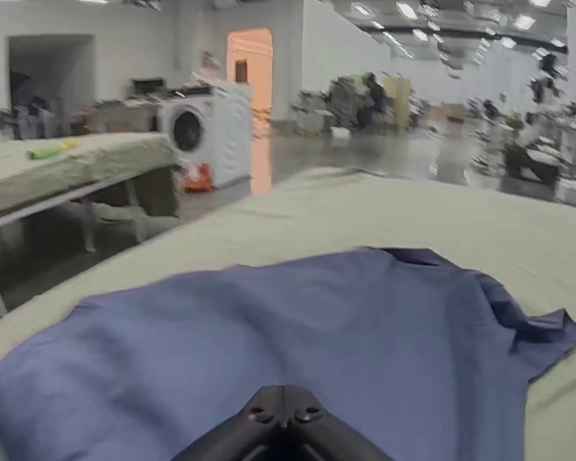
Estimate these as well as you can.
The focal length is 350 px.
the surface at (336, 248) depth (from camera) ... 576 mm.
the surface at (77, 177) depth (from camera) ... 1105 mm.
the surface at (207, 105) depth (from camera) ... 2476 mm.
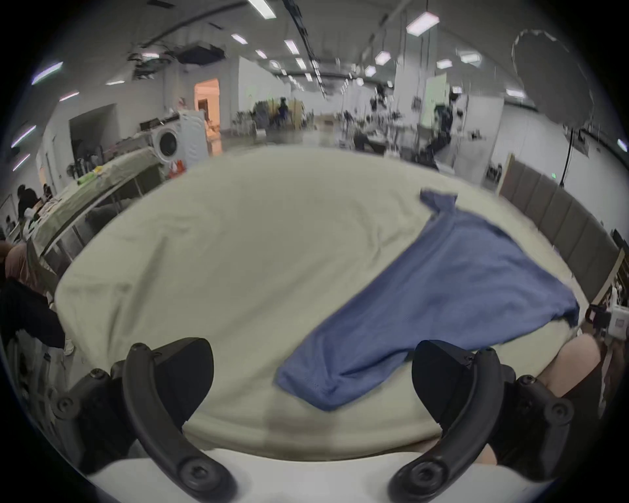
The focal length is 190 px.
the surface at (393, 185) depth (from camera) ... 535 mm.
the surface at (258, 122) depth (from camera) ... 5145 mm.
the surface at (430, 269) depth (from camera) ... 245 mm.
